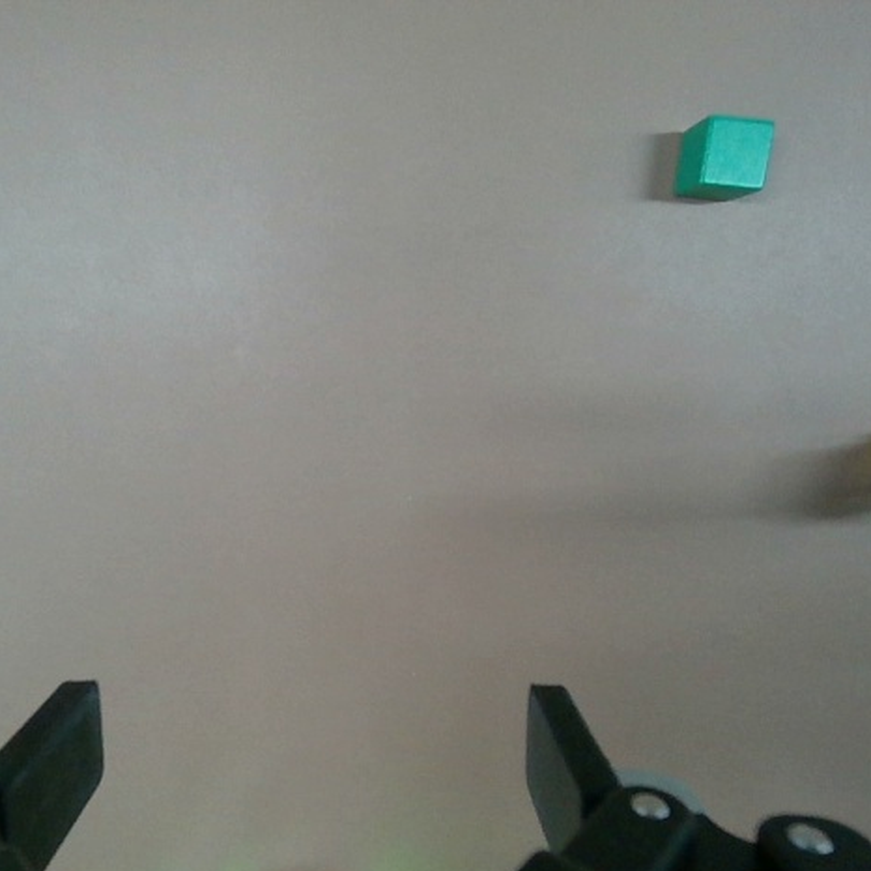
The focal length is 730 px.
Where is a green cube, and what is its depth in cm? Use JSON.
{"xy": [726, 150], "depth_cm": 53.5}
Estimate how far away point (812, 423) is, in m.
0.617
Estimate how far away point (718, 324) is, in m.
0.603
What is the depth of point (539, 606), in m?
0.649
